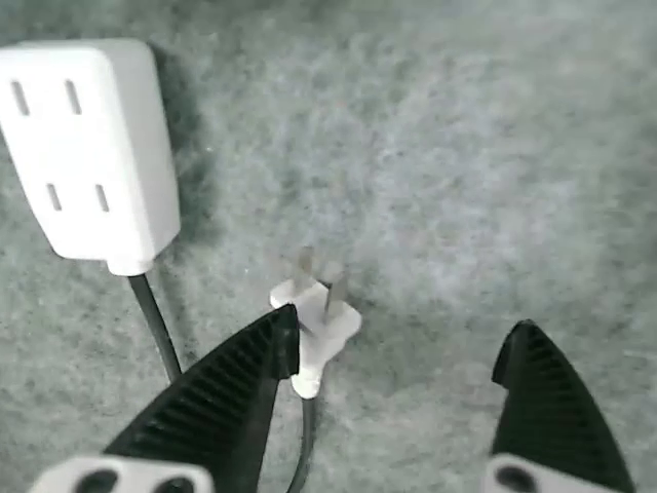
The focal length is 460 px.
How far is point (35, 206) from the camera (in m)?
0.114
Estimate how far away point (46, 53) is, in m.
0.098
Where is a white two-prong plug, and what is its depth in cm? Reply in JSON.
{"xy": [314, 308], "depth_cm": 13.9}
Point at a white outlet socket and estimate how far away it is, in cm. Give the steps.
Location: (87, 150)
Edges: (67, 41), (110, 269)
Span in the image = sqrt((110 - 67)^2 + (269 - 41)^2) = 232 px
Real span ≈ 5.6 cm
Distance = focal length * real span / span in the image = 460 * 5.6 / 232 = 11.1 cm
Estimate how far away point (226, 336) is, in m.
0.156
